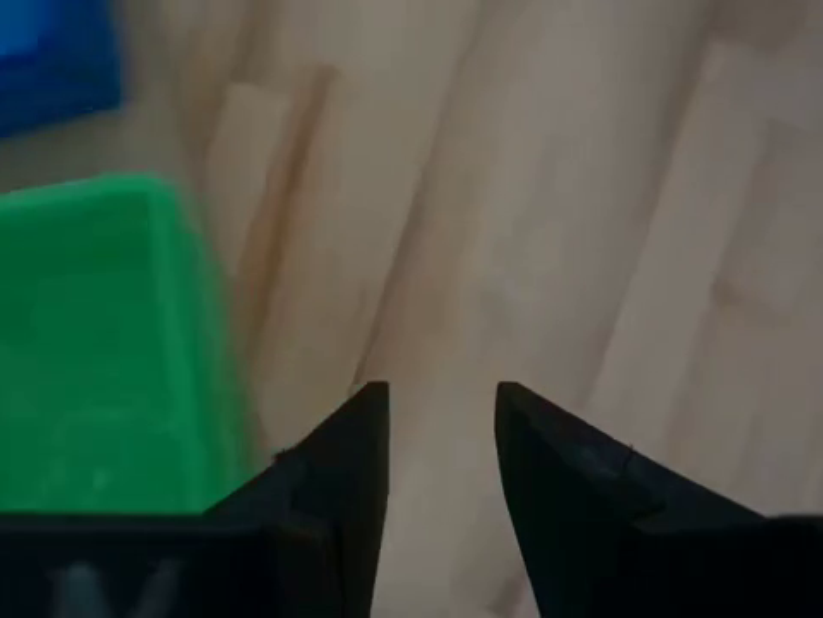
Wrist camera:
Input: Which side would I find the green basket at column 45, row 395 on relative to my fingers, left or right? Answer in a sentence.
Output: Relative to the end effector, the green basket at column 45, row 395 falls on the left.
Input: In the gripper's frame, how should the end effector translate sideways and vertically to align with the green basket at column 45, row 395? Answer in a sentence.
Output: The alignment correction needed for the green basket at column 45, row 395 in the gripper's own frame is 230 millimeters to the left and 109 millimeters down.
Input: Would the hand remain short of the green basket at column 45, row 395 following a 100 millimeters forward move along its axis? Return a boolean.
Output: True
